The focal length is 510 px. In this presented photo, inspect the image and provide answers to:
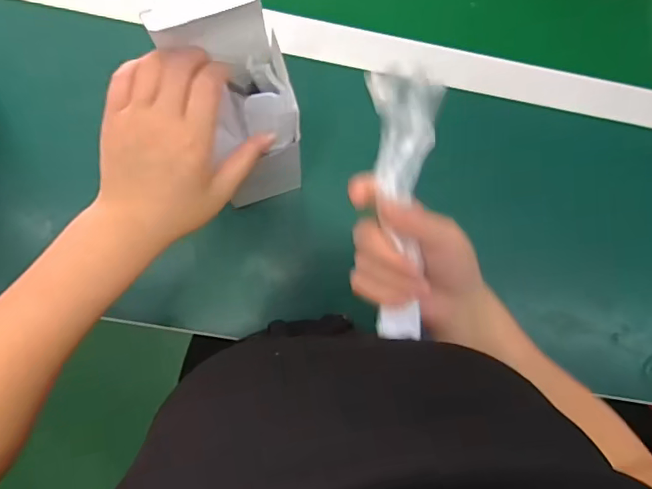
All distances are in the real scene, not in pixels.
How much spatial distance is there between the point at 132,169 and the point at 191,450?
0.17 meters

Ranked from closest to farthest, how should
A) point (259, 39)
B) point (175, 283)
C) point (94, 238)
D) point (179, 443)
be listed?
point (179, 443) < point (94, 238) < point (259, 39) < point (175, 283)

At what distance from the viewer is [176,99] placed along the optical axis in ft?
1.01

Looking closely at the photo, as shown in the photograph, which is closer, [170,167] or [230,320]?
[170,167]

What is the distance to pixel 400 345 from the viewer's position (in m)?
0.28

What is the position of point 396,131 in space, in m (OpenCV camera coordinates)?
(0.042, -0.067, 0.309)

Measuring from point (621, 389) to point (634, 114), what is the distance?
0.31m

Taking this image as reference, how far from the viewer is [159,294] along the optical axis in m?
0.50

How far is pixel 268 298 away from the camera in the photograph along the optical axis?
0.52m

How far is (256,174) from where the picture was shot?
0.52m

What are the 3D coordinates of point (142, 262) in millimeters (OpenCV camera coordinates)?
(-111, 11, 318)

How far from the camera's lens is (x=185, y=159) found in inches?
12.09

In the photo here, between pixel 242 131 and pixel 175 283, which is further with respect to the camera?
pixel 175 283

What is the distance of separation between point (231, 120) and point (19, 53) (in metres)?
0.30

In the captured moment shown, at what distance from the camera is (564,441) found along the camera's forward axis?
0.23 metres

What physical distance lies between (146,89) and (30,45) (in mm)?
317

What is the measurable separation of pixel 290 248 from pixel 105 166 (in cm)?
23.2

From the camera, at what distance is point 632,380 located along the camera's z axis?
21.25 inches

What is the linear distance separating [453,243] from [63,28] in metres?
0.46

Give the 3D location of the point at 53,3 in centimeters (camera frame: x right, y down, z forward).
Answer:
(-27.4, -24.2, 54.6)

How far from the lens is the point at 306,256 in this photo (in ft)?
1.71

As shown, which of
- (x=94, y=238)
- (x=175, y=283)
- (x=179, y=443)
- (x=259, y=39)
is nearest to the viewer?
(x=179, y=443)
